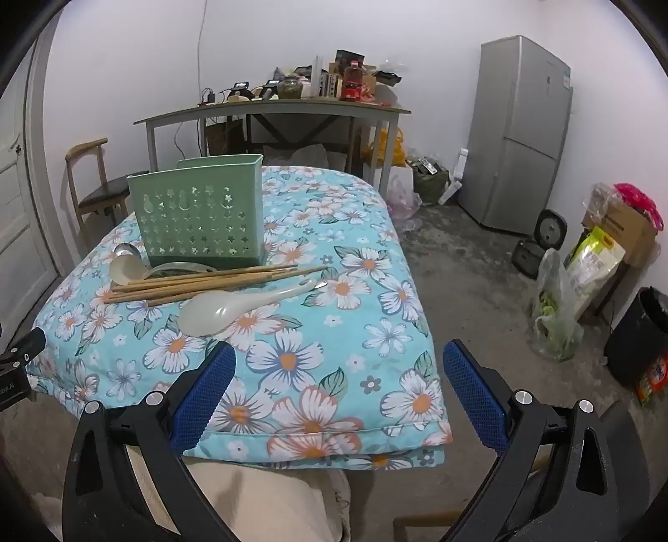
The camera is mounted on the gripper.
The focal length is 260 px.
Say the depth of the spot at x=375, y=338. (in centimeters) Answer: 25.1
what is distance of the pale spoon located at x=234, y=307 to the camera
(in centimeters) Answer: 26.4
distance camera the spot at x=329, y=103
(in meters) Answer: 0.758
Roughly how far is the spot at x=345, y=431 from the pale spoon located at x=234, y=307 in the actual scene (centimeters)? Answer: 17.3
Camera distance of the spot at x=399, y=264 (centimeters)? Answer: 36.4
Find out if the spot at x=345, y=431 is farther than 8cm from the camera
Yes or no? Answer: Yes.
